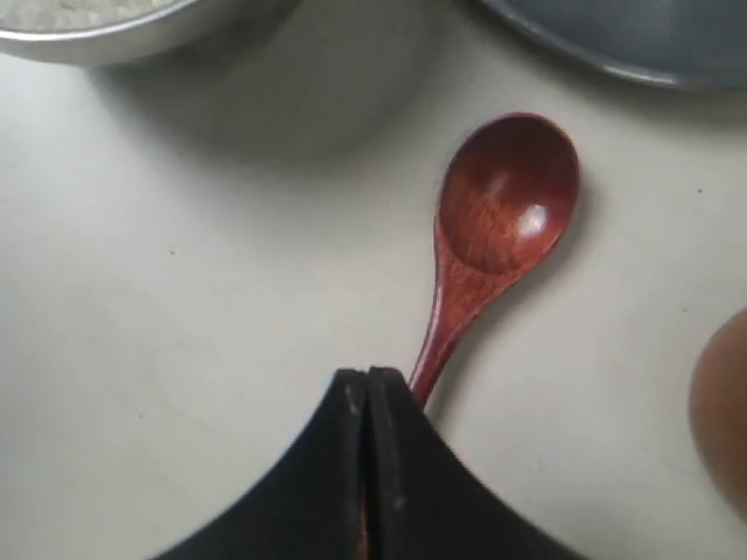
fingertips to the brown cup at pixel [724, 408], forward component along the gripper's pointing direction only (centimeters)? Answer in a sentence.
I'd say 1.8 centimeters.

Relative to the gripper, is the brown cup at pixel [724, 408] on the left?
No

